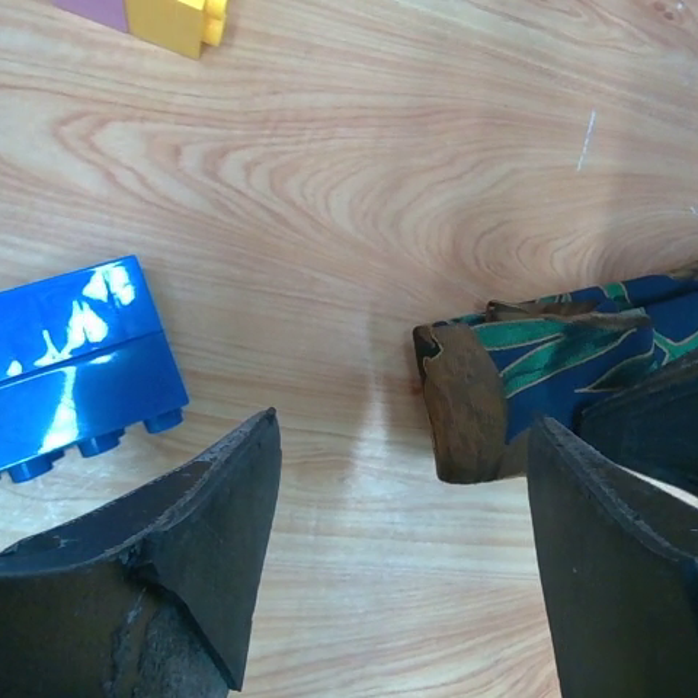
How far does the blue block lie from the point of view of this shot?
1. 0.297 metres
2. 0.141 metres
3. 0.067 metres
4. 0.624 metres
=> 2
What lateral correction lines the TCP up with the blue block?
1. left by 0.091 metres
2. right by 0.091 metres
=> 1
